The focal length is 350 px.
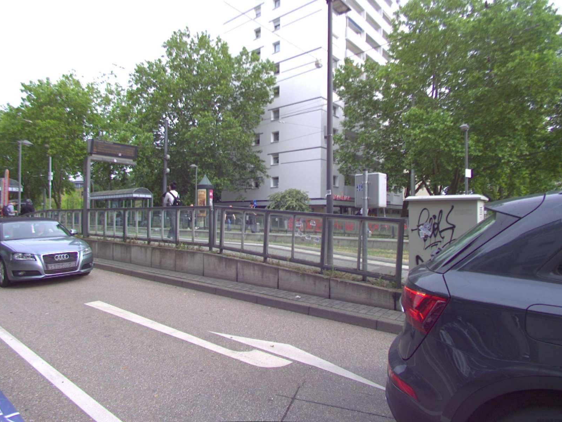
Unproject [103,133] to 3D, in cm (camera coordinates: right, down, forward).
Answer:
(-2049, -869, 3945)

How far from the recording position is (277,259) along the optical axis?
617 centimetres

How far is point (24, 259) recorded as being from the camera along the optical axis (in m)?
7.12

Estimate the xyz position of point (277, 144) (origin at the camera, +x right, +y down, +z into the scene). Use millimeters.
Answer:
(-462, -7974, 43432)

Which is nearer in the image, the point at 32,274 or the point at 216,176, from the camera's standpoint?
the point at 32,274

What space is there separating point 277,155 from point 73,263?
122 ft

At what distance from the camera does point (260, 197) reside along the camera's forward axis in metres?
45.1

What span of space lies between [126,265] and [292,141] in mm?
34922

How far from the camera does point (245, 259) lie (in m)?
6.65

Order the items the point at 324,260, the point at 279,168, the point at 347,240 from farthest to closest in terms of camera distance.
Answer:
the point at 279,168
the point at 347,240
the point at 324,260

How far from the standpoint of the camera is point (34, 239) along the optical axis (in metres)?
7.61

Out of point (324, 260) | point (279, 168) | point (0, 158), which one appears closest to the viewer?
point (324, 260)

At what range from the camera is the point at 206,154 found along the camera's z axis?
1622 inches

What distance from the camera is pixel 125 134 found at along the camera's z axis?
112 ft

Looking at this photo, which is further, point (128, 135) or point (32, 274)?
point (128, 135)

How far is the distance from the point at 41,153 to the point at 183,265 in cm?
4664

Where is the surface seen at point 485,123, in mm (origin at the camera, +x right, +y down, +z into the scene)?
(14864, -6171, 26328)

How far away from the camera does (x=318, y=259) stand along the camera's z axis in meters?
6.64

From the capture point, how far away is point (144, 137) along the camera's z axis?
3575cm

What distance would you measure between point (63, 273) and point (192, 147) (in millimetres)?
31159

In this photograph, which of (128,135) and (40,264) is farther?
(128,135)

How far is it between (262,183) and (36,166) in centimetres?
2921

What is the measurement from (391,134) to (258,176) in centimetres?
1683
